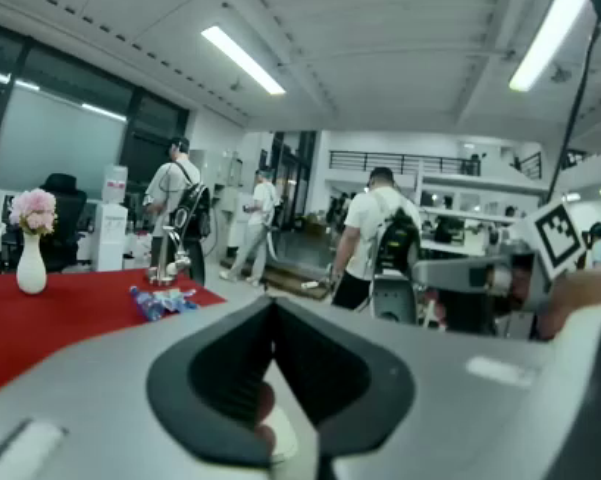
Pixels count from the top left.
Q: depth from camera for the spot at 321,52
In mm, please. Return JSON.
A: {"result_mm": 1869}
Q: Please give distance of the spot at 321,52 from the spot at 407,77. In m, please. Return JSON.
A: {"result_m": 1.122}
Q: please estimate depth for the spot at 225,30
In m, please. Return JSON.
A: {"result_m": 1.177}
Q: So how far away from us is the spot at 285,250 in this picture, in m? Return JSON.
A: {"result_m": 4.891}
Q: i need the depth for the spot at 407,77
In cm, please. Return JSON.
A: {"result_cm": 211.7}
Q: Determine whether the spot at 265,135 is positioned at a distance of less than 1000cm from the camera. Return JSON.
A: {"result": true}
